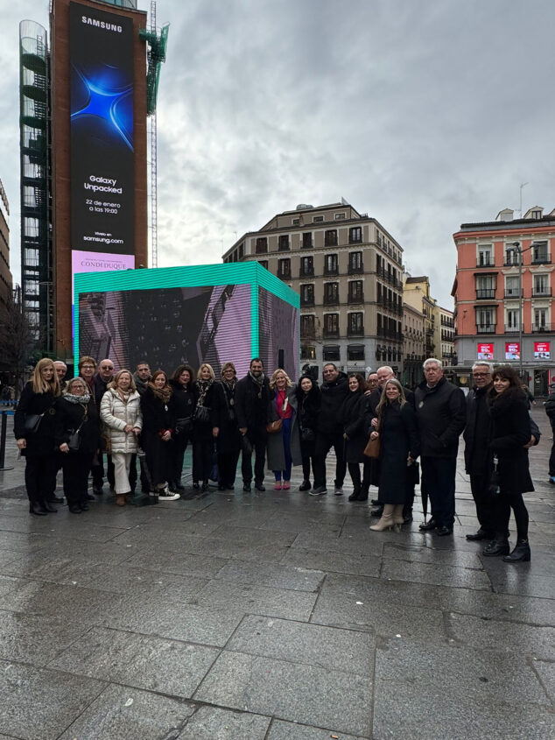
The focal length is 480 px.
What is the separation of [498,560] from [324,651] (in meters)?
2.33

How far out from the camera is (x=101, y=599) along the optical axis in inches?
141

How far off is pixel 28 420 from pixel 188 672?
13.5 feet

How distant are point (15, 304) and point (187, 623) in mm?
40351

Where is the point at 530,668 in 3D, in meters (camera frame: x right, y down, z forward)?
(1.46, 1.72, 2.78)

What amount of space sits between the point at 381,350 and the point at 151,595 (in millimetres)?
53471

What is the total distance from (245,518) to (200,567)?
59.6 inches

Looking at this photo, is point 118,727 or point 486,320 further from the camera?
point 486,320

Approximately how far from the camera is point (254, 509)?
615cm

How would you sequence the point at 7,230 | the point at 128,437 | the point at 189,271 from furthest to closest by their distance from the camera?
the point at 7,230 → the point at 189,271 → the point at 128,437

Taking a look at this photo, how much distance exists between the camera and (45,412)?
5891mm

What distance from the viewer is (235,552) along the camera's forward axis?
4598mm

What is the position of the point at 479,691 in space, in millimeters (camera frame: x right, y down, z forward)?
(1076, 1712, 2578)

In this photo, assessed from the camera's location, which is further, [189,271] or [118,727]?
[189,271]

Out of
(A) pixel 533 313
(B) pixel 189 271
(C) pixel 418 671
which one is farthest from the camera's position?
(A) pixel 533 313

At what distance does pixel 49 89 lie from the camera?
47.8m

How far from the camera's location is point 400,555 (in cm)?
457

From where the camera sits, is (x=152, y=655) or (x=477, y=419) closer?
(x=152, y=655)

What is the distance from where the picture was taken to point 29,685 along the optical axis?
8.54 feet

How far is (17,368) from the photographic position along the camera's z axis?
112 feet

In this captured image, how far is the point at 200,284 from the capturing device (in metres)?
13.6

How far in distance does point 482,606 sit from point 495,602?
13 centimetres

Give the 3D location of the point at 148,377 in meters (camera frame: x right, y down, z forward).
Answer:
(-1.83, 0.10, 6.85)
